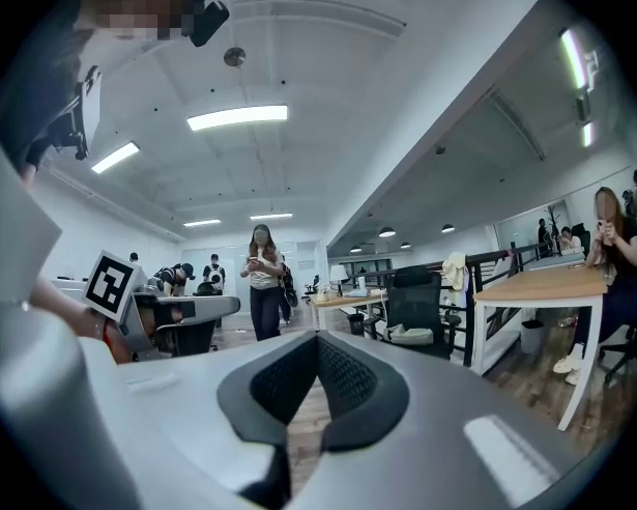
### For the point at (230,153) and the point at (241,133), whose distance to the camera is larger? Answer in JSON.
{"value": "point at (230,153)"}

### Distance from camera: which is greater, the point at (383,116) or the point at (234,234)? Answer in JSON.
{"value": "point at (234,234)"}

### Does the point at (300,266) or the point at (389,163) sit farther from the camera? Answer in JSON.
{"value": "point at (300,266)"}

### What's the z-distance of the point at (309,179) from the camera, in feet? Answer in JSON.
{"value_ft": 13.7}

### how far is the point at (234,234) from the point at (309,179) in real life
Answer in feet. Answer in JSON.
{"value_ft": 10.4}

